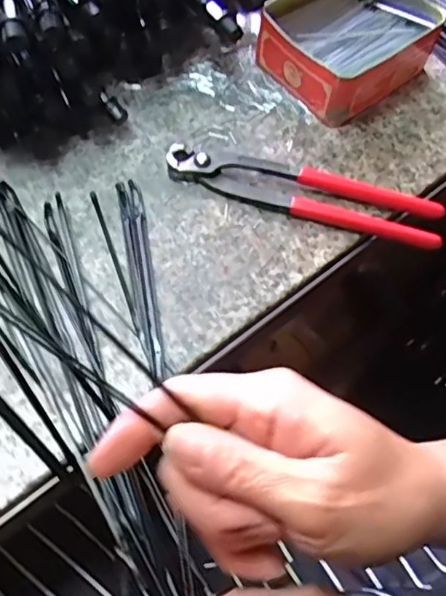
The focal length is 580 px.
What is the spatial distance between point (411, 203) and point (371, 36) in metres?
0.152

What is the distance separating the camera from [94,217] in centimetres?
40.4

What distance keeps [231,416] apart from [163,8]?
13.45 inches

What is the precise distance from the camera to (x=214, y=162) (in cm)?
41.5

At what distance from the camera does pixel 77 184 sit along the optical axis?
0.417 meters

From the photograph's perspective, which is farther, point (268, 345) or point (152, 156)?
point (268, 345)

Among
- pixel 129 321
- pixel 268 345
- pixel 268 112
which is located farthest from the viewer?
pixel 268 345

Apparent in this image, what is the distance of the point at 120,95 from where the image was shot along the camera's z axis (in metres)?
0.459

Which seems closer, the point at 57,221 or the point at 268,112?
the point at 57,221

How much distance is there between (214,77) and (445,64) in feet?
0.641

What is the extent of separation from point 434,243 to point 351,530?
0.257 meters

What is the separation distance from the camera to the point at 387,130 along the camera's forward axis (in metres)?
0.452

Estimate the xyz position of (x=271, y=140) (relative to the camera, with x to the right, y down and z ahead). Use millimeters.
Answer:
(37, -119, 440)

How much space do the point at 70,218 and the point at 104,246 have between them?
3.3 centimetres

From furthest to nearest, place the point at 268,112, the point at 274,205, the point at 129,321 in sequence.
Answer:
the point at 268,112
the point at 274,205
the point at 129,321

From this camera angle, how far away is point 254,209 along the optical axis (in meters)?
0.411

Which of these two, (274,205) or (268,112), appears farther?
(268,112)

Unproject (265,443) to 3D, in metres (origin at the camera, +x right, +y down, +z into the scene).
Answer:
(0.015, 0.052, 0.208)

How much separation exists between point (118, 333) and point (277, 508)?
19.7 cm

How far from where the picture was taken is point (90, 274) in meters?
0.384

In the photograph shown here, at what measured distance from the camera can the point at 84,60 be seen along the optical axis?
37.9cm

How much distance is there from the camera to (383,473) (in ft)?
0.646

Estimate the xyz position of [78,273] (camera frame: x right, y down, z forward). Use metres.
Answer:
(-0.094, -0.016, 0.384)
